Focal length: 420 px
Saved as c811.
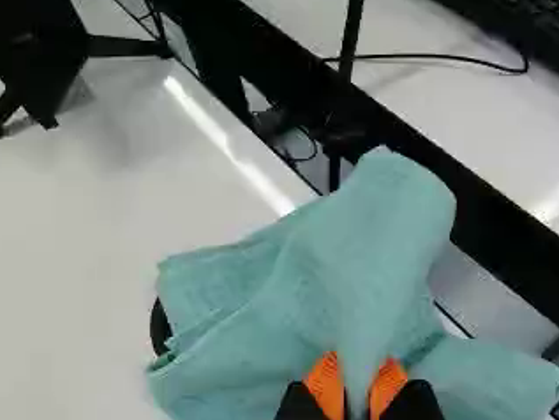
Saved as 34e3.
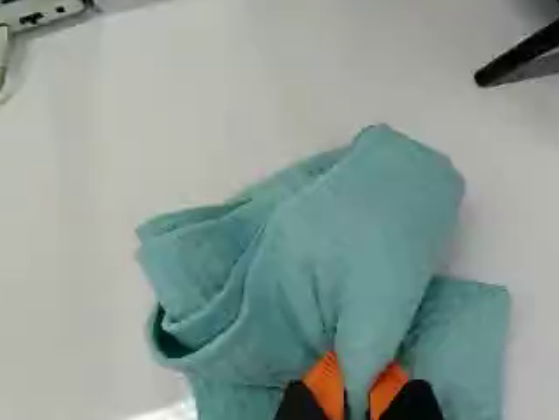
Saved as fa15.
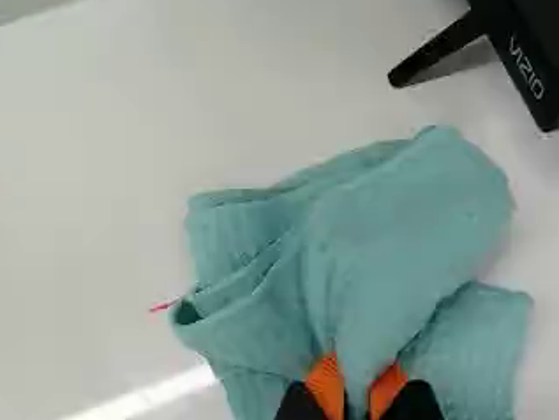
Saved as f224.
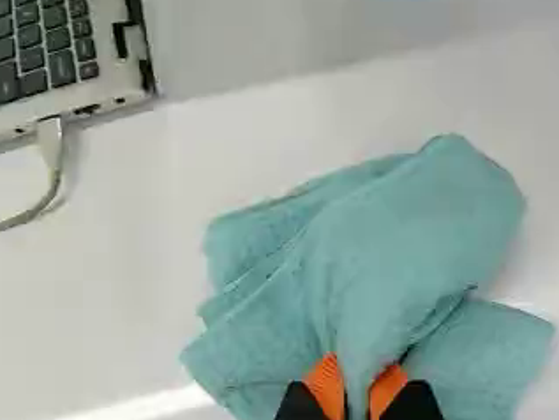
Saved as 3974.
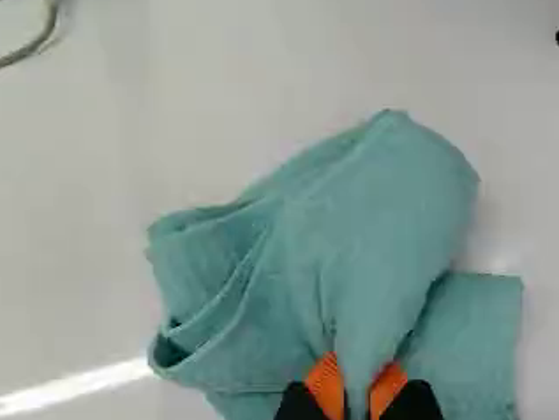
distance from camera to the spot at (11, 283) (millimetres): 254
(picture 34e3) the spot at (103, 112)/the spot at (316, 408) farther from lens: spot at (103, 112)
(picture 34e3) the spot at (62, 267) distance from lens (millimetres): 256
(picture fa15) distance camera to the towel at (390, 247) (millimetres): 168
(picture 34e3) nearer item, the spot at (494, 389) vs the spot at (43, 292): spot at (494, 389)
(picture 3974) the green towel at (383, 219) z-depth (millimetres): 177
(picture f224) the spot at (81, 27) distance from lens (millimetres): 322
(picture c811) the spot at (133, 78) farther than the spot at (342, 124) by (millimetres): 53
